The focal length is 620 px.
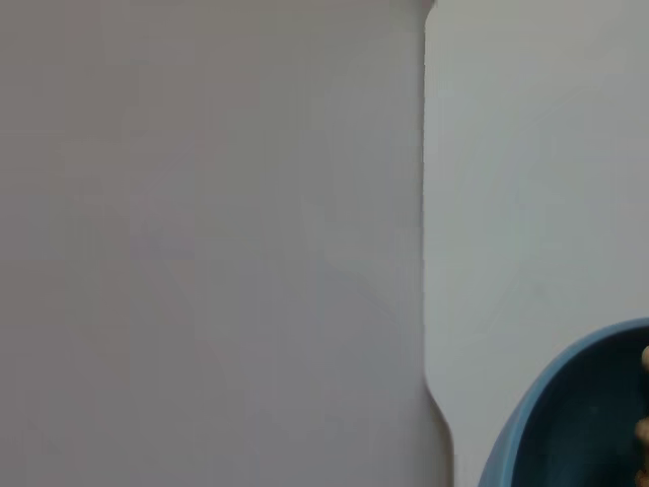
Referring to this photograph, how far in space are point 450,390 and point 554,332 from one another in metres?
0.08

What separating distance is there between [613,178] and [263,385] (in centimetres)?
26.0

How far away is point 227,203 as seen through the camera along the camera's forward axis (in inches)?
14.60

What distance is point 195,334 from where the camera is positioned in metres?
0.33

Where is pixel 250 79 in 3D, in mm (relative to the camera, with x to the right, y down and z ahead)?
(-45, -112, 416)

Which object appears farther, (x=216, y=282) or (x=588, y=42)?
(x=588, y=42)

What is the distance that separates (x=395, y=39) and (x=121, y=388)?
41.1 cm

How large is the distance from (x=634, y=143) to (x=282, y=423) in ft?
0.94

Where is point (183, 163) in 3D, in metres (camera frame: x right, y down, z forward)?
(-0.077, -0.047, 0.356)

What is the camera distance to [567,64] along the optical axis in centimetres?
46.9

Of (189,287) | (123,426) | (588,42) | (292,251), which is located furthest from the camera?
(588,42)

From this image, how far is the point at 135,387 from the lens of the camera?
0.30m

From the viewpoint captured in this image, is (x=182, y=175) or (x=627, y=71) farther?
(x=627, y=71)

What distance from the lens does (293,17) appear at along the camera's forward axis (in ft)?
1.53

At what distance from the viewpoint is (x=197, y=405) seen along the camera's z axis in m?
0.32

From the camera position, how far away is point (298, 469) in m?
0.35

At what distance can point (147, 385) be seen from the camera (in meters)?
0.30

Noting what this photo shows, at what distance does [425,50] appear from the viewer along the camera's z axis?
604 mm

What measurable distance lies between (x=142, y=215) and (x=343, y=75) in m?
0.23

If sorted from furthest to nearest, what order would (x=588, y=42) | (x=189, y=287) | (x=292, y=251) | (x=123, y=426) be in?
(x=588, y=42) → (x=292, y=251) → (x=189, y=287) → (x=123, y=426)

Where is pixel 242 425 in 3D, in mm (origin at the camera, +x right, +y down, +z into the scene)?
(-40, 97, 335)

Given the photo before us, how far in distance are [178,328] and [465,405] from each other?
21.0 centimetres

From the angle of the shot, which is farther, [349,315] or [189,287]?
[349,315]
